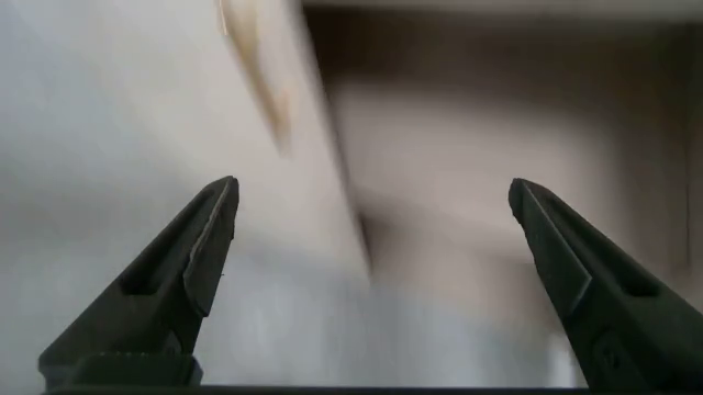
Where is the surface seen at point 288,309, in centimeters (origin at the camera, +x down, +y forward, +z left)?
(27.7, 86.9, 14.8)

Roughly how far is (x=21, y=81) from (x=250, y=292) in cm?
61.7

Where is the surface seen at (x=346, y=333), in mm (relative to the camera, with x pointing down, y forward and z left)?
(312, 815, 7)

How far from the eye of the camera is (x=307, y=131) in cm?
39.2

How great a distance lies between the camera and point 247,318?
0.874 m

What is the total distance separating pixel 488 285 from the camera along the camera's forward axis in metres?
0.670

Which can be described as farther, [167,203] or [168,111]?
[167,203]

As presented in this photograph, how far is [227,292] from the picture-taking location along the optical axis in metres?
0.921

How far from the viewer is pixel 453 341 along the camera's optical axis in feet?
2.501

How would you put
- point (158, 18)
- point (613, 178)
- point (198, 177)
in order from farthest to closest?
1. point (198, 177)
2. point (613, 178)
3. point (158, 18)

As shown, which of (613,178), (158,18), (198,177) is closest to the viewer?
(158,18)

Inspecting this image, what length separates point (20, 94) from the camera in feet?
1.594

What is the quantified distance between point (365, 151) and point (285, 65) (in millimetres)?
261

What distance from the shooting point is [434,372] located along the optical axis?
2.413ft

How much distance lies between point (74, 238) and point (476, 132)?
2.249 feet

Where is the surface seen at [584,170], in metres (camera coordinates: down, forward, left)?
(-0.034, 0.494, -0.324)

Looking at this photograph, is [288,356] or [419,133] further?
[288,356]

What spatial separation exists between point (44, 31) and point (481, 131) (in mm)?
604

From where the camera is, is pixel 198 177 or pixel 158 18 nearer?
pixel 158 18

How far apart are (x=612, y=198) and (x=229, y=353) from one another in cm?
81.0

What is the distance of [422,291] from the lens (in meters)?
0.689

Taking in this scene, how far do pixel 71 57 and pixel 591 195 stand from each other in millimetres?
703

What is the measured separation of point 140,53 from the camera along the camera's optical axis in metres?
0.397
